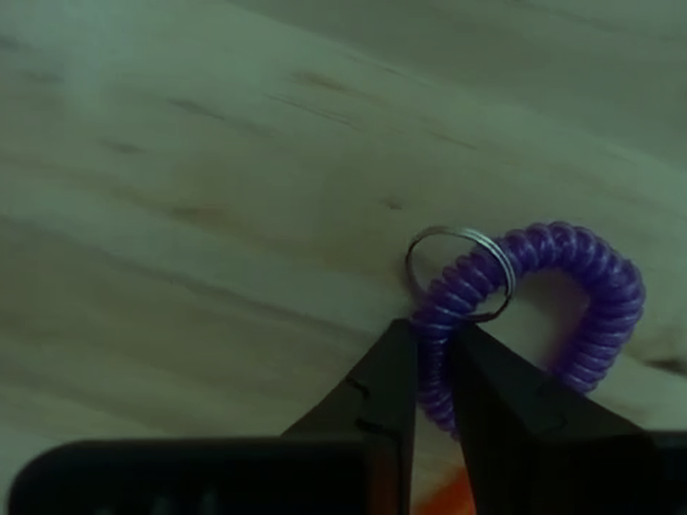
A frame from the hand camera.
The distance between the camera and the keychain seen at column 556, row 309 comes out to 0.106m.
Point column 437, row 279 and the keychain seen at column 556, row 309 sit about 0.031m from each other.
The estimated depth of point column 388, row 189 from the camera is 0.104m.
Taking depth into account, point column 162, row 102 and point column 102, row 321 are 0.059m apart.
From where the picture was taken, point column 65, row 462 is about 0.037m away.
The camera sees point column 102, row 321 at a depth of 0.126m.
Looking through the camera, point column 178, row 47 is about 0.100m away.
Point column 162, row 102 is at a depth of 0.104m.
